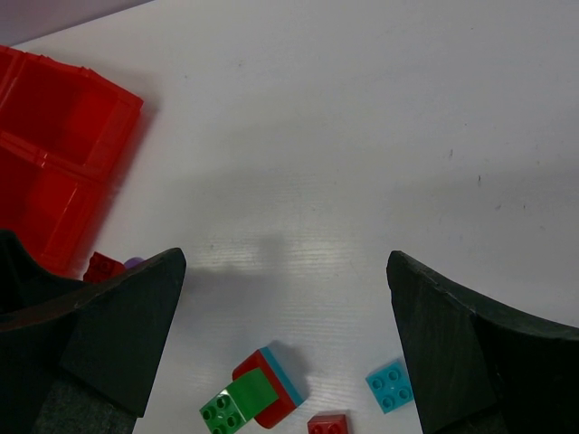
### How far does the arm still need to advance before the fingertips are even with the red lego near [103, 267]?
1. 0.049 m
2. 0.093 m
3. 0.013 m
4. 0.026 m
2. 0.093 m

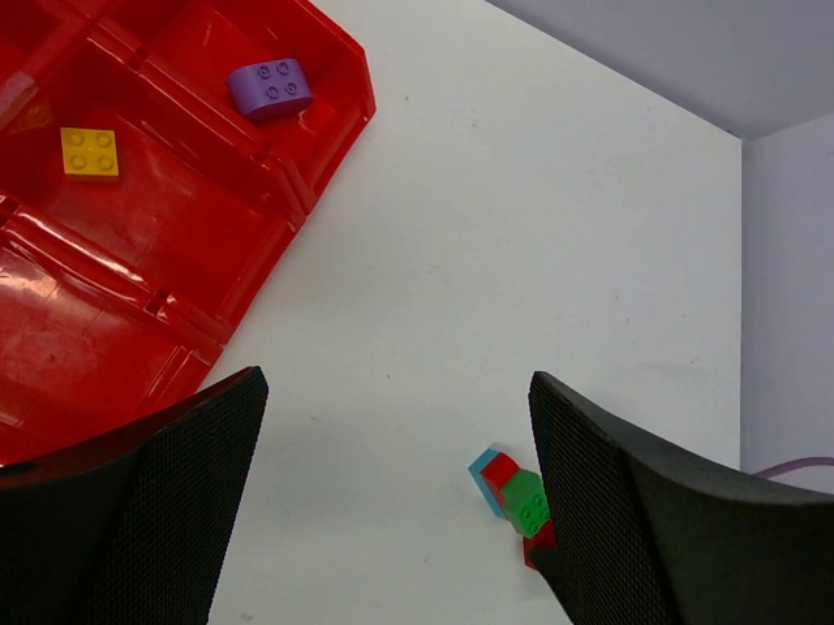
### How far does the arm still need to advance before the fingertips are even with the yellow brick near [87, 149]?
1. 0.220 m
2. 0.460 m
1. 0.220 m

